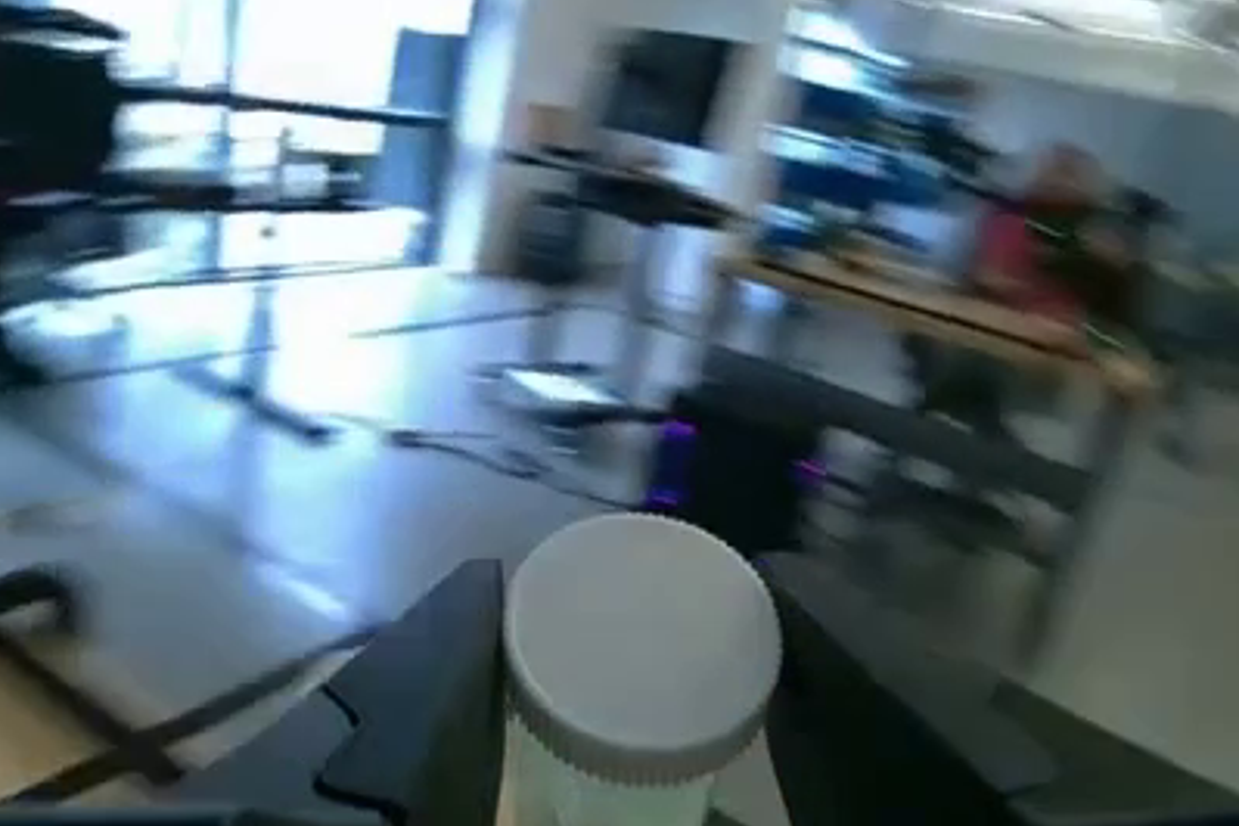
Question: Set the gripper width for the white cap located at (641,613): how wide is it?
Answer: 2.5 centimetres

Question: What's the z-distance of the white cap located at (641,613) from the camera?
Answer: 9.4 centimetres

